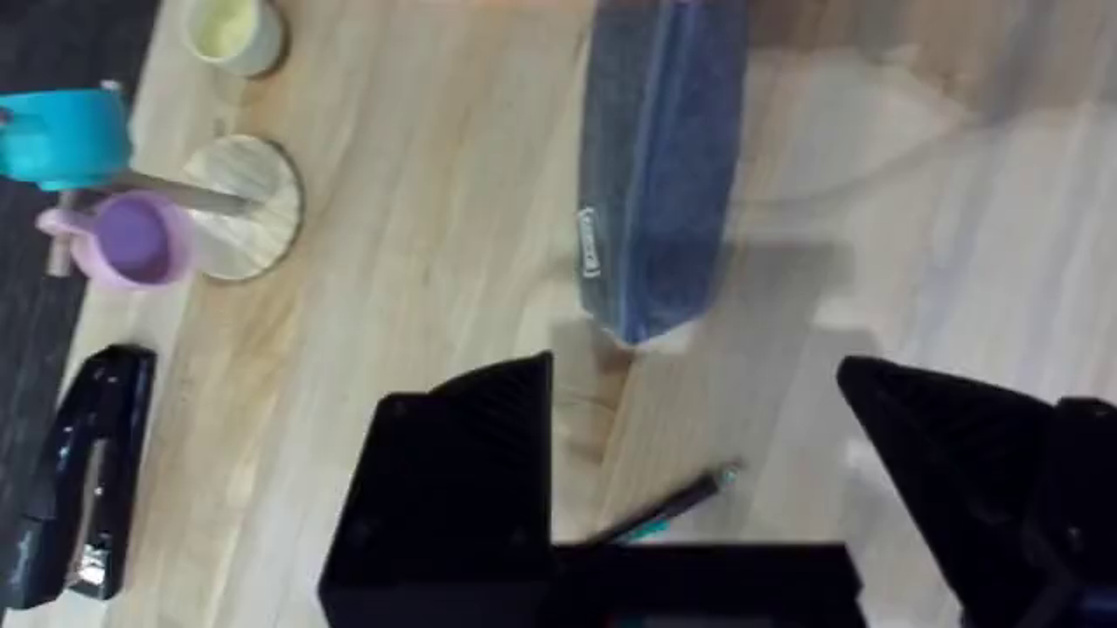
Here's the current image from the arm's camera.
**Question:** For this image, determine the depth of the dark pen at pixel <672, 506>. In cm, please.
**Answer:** 37.8

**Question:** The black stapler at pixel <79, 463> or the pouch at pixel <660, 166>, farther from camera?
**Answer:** black stapler

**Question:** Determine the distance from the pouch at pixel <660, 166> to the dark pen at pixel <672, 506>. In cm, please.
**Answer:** 20.1

